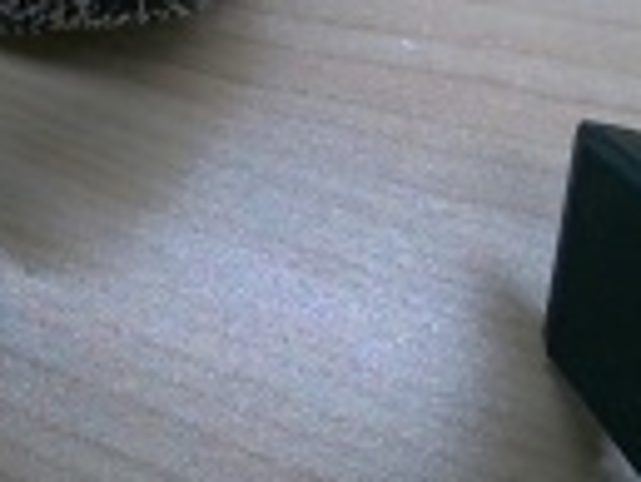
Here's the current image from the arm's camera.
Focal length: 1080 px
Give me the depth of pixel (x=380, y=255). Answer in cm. 11.6 centimetres.
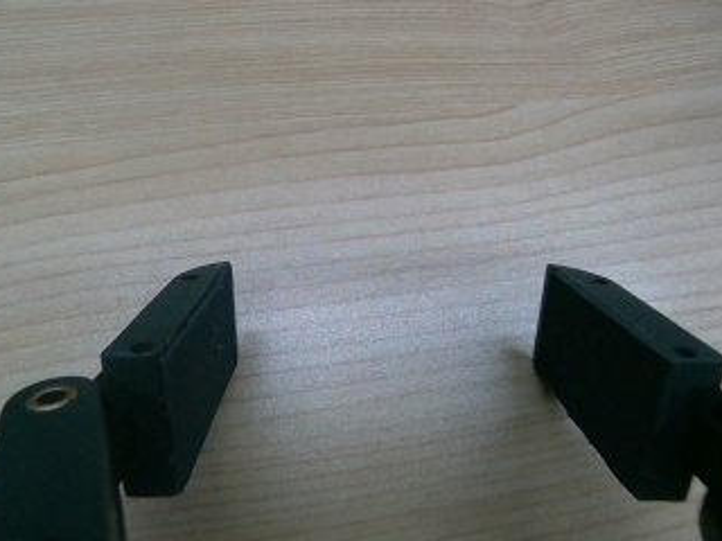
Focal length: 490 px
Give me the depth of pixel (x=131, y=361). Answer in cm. 6.2 centimetres.
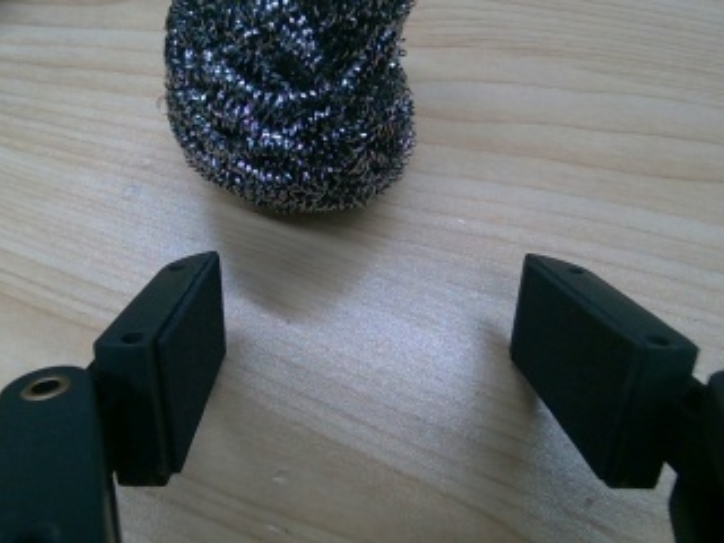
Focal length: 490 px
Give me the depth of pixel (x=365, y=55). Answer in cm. 9.1 centimetres.
